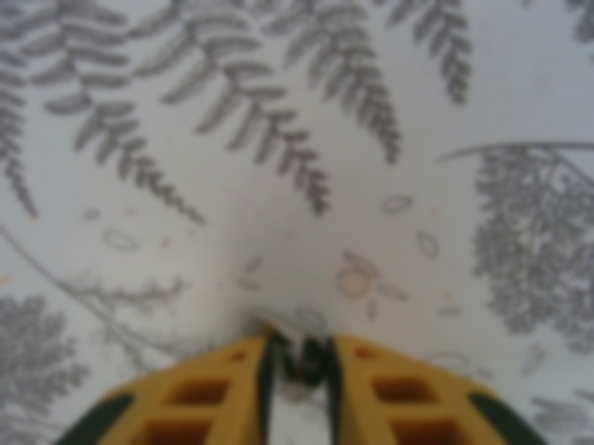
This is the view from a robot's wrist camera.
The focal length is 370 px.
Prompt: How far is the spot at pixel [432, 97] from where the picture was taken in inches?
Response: 3.0

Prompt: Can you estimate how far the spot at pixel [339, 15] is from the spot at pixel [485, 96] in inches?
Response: 1.4

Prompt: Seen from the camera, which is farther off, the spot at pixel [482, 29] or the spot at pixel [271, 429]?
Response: spot at pixel [271, 429]

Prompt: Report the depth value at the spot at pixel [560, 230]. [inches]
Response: 3.2

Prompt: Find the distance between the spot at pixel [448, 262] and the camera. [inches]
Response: 3.4

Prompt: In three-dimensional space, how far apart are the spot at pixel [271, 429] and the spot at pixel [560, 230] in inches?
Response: 3.6

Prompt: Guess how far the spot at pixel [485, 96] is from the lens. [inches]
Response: 3.0

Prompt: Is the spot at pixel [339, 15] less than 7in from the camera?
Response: Yes.

